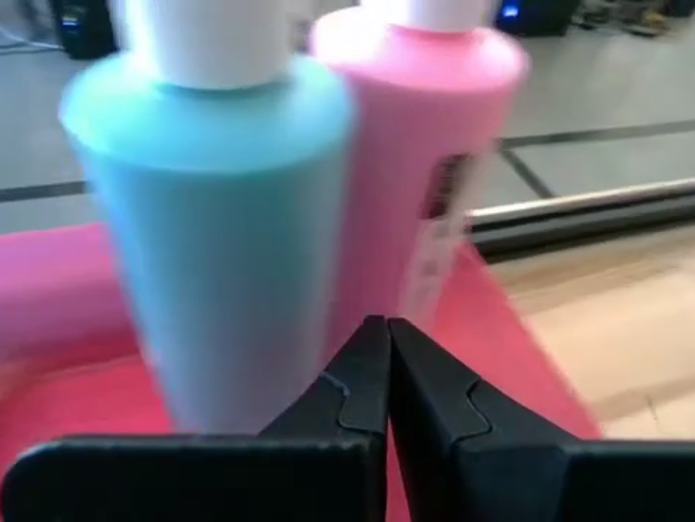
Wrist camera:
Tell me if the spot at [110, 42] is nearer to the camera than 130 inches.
Yes.
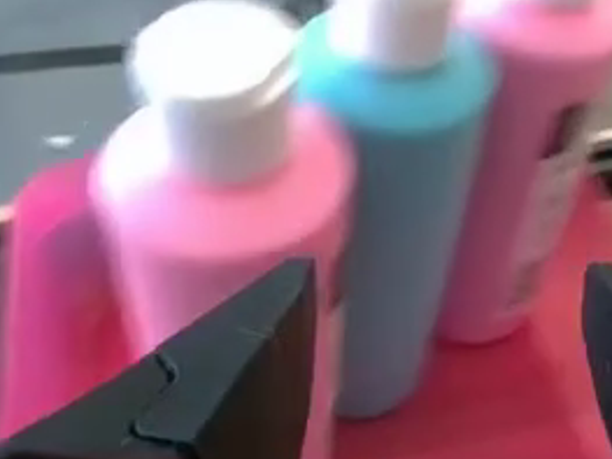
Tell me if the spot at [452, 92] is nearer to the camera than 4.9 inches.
No.
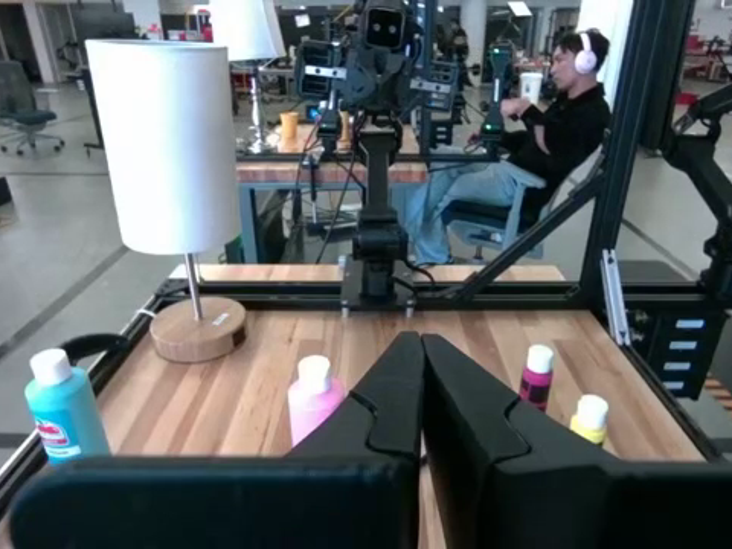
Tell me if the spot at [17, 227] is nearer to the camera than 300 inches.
Yes.
